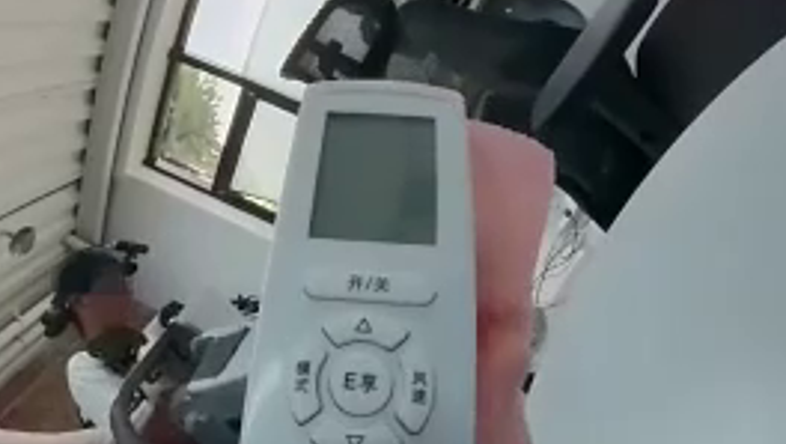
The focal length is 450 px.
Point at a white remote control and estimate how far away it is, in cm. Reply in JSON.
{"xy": [361, 397], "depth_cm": 9.3}
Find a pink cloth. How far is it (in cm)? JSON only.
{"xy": [513, 171], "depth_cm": 11.7}
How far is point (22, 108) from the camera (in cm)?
218.0
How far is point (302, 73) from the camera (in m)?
0.902
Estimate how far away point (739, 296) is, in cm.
19.8
